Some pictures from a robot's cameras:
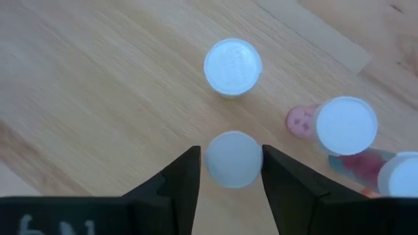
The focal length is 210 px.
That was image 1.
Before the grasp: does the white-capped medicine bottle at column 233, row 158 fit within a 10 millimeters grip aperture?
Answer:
No.
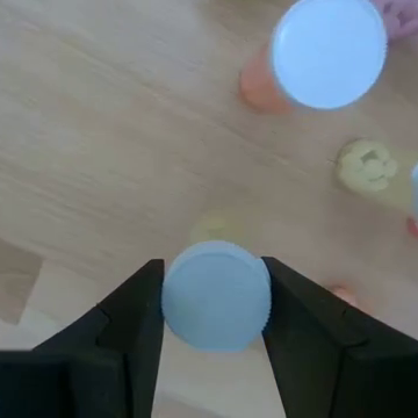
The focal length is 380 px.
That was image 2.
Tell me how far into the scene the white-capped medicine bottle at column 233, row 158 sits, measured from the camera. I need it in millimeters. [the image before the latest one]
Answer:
95 millimeters.
